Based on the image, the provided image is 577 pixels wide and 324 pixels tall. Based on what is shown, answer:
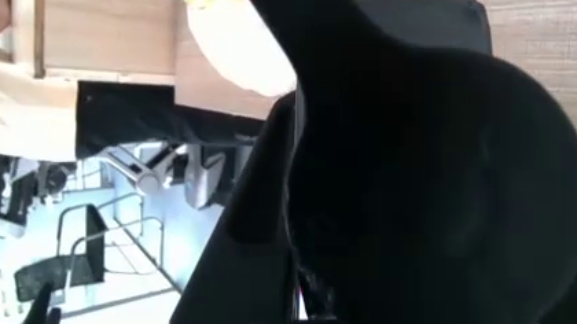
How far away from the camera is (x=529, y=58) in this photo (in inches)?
13.07

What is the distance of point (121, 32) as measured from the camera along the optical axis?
0.95 m

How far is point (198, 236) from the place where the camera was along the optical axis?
2.85 m

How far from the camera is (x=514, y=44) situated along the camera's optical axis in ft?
1.12

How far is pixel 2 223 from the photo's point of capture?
6.363 ft

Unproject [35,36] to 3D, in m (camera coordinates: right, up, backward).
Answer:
(-0.475, 0.239, -0.879)

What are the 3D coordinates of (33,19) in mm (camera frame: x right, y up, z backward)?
(-477, 270, -875)

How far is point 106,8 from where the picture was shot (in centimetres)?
92.1

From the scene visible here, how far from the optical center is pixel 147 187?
89.07 inches

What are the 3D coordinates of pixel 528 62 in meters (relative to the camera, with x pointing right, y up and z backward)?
(0.191, 0.079, -0.333)

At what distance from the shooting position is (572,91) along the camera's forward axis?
0.31 meters

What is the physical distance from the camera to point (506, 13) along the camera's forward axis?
34.7 centimetres
